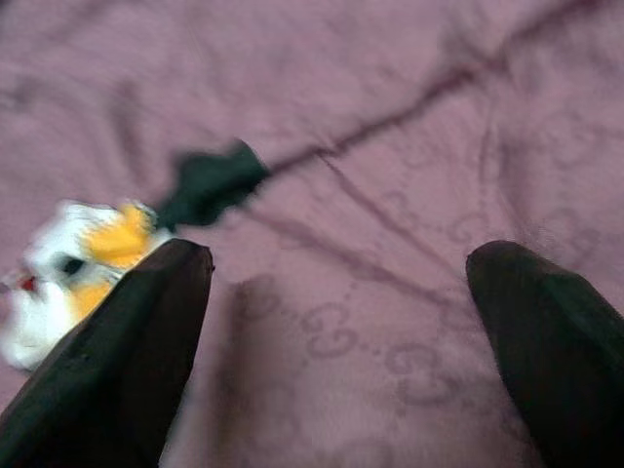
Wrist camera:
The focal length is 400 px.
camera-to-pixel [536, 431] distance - 76 millimetres
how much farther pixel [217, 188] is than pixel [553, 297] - 82 millimetres
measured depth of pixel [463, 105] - 137 millimetres
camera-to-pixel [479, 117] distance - 136 millimetres
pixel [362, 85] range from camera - 148 millimetres
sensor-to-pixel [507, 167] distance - 128 millimetres
